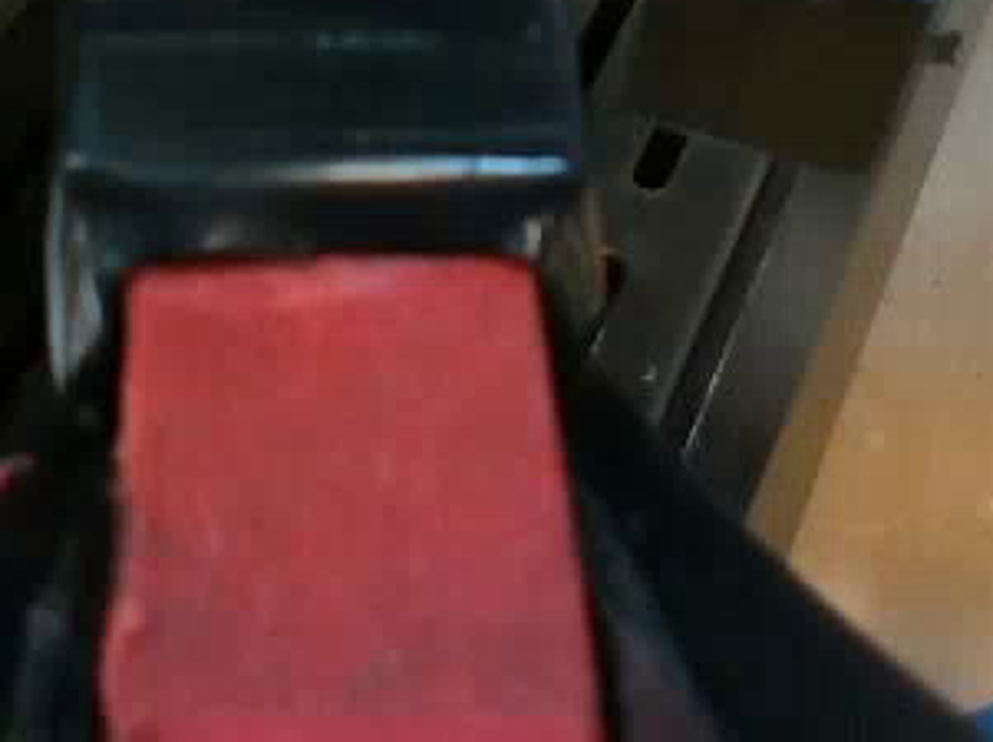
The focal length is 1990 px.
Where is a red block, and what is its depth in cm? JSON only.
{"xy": [348, 615], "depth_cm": 8.2}
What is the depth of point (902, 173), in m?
0.299
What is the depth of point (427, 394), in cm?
8.9
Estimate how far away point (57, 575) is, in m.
0.092
